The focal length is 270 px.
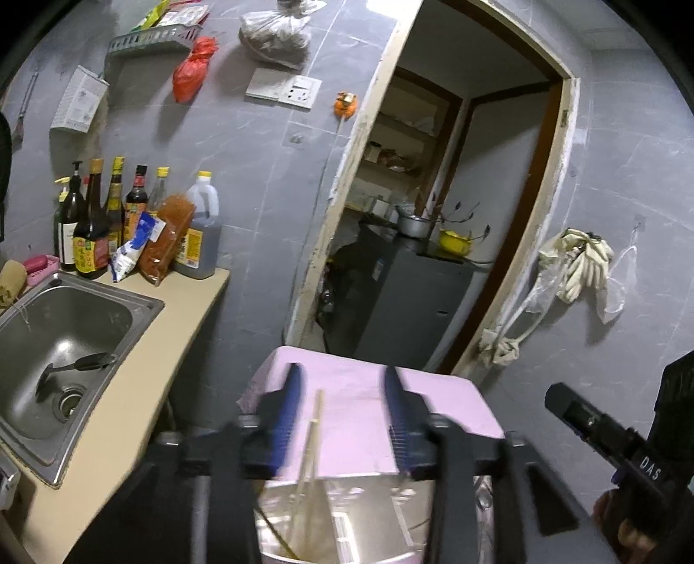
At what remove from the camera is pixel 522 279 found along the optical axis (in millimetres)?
840

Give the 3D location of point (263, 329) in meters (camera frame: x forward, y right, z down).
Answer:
(0.787, -0.242, 0.081)

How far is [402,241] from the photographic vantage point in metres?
1.278

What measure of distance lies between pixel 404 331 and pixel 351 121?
40.37 inches

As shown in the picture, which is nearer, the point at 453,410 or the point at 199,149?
the point at 453,410

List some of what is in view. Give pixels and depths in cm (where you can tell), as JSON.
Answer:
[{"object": "sink", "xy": [143, 304], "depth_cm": 42.0}, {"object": "pink cloth", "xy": [347, 391], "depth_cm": 42.9}, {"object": "dark utensil", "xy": [83, 363]}, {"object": "white utensil holder", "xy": [369, 499], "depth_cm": 19.6}]

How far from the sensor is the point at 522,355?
86.7 cm

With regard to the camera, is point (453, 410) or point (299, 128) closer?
point (453, 410)

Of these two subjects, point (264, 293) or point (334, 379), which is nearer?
point (334, 379)

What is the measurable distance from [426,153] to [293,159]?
1.646 m

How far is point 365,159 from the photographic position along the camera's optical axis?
176.0 cm

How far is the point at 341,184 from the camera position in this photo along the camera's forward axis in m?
0.640

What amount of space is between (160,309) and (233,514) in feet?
1.657

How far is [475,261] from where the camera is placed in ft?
4.283

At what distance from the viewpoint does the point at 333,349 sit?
65.49 inches

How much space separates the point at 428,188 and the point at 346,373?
179.0cm

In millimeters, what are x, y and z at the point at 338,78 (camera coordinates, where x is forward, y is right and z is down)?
(490, -11, -555)

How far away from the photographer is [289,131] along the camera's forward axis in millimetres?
543
